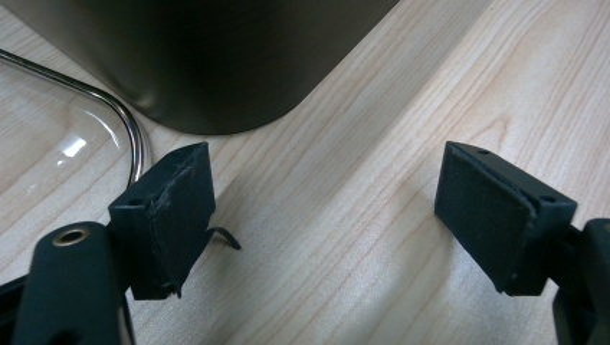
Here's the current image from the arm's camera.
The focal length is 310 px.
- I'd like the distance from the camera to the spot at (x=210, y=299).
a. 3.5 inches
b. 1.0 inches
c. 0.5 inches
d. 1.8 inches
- a.
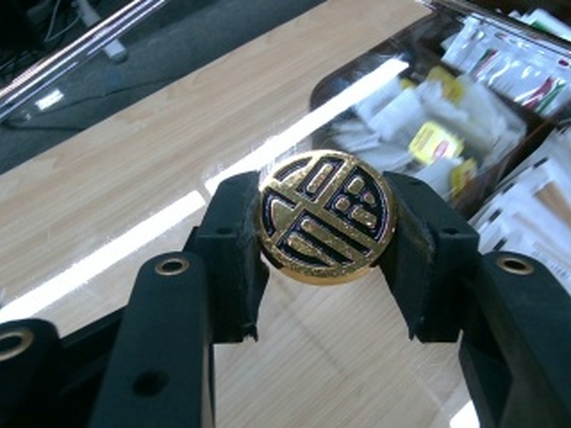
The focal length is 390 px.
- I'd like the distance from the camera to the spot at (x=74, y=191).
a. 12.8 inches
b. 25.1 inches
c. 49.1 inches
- a.
